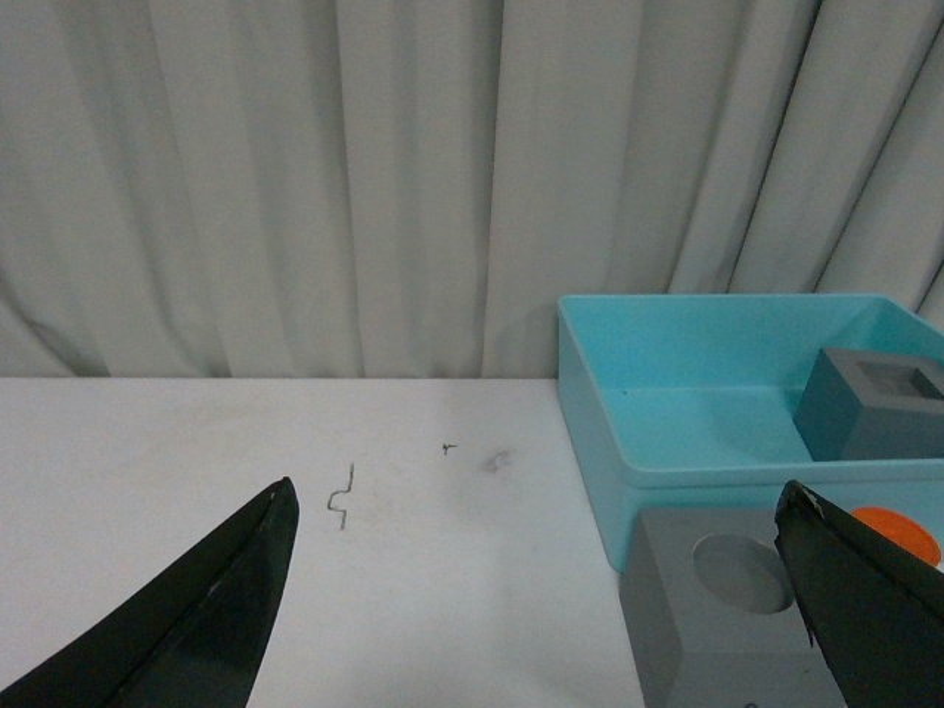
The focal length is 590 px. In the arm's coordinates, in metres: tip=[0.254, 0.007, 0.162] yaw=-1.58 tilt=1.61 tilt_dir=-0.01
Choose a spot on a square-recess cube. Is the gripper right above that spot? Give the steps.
Square-recess cube: pixel (870, 404)
Spot straight below the gripper: below the picture
Gap right in the picture ≈ 0.287 m
Gap up in the picture ≈ 0.282 m
Picture right, in the arm's axes = (cos(yaw), sin(yaw)) = (cos(-1.58), sin(-1.58)) = (-0.009, -1.000)
Picture up, in the arm's axes = (-sin(yaw), cos(yaw)) = (1.000, -0.009)
Move = gap right * picture right + gap up * picture up = 0.287 * (-0.009, -1.000) + 0.282 * (1.000, -0.009) = (0.279, -0.290) m
Goal = tip + move = (0.254, 0.007) + (0.279, -0.290) = (0.533, -0.283) m
Length of the move = sqrt(0.279^2 + (-0.290)^2) = 0.402 m
Lined up (within 0.02 m)? 0.402 >= 0.02, so no
